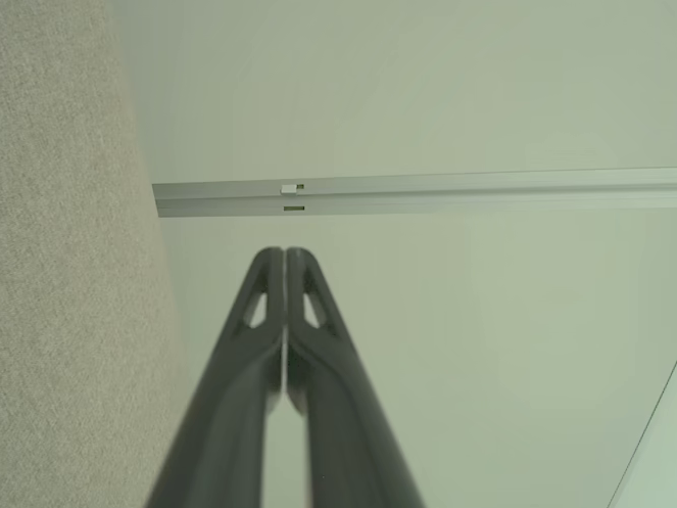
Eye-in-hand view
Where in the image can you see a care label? I can't spot any care label.
Find the depth of pixel (249, 123). Report lengths in inches. 28.8 inches
Locate a ceiling rail and estimate the distance from the camera (inches). (483, 189), 31.0 inches
If I drew a straight line from pixel (278, 165) to pixel (573, 268), how long would it be in inches? 20.1 inches
